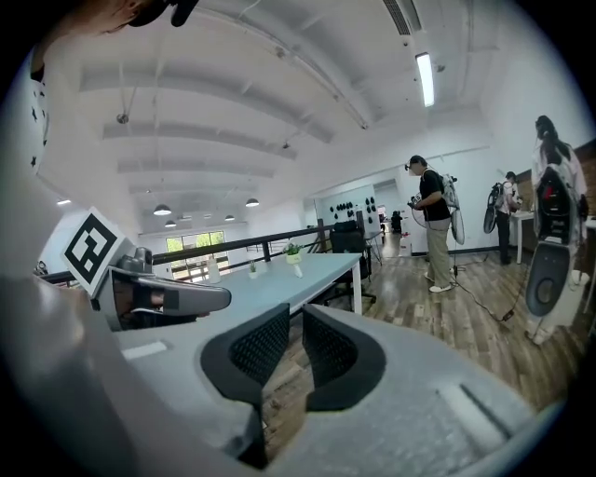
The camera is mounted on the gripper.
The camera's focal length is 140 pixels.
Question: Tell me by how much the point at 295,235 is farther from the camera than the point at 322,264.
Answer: 0.85m

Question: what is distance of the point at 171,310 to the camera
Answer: 0.08m

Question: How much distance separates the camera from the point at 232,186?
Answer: 5.41m

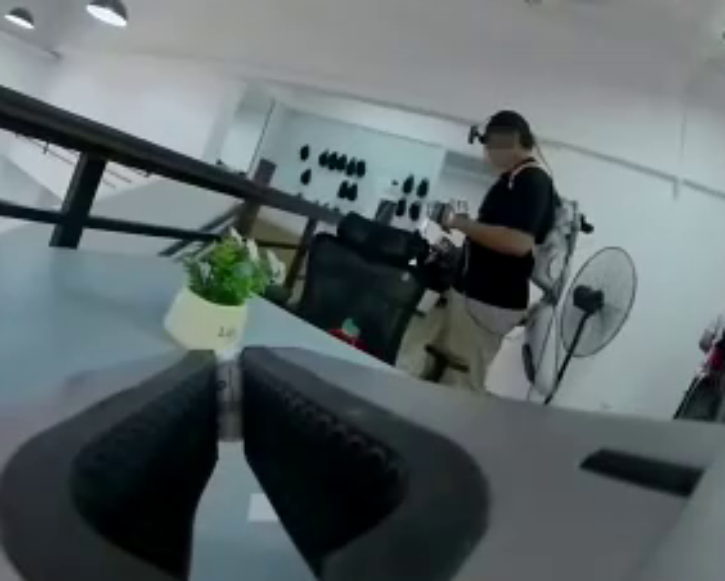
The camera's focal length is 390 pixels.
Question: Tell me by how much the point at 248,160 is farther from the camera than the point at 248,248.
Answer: 4.64m

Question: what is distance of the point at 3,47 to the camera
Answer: 3.39m

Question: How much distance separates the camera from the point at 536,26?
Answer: 3.08m

